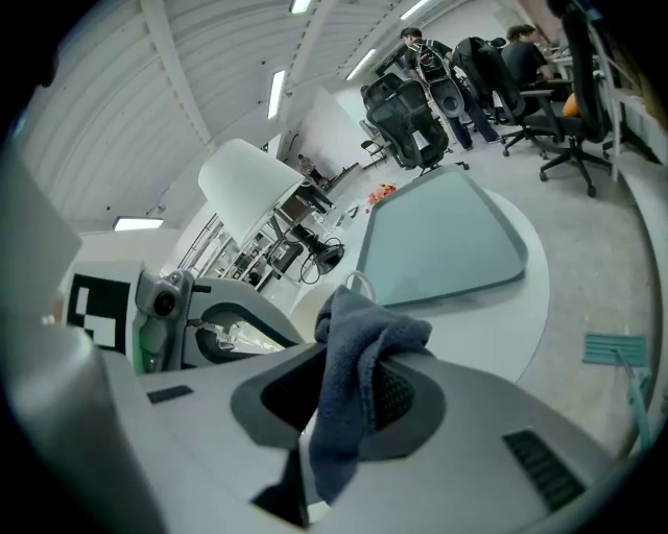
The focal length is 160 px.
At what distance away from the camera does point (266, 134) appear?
10.294 feet

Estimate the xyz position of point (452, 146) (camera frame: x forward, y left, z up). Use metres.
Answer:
(1.748, -1.716, 1.811)

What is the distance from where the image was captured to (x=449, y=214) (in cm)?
22.4

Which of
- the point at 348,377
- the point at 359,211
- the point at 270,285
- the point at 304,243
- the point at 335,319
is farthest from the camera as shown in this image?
the point at 270,285

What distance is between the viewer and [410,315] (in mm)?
176

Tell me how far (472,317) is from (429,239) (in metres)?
0.138

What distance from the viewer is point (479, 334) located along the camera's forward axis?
10.9 cm

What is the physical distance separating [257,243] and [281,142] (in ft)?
11.079

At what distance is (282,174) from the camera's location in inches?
10.22

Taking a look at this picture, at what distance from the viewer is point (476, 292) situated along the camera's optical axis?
0.134 metres

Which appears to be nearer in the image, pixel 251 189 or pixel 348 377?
pixel 348 377

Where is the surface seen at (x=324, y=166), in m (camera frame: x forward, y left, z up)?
(4.725, 0.505, 3.293)

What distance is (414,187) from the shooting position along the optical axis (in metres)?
0.365

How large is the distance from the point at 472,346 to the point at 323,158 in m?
5.685

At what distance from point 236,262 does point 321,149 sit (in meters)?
4.139

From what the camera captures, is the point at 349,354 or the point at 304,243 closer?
the point at 349,354

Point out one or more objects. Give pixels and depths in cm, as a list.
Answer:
- dark blue cloth [355, 366]: 7.6 cm

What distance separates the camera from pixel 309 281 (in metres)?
0.442
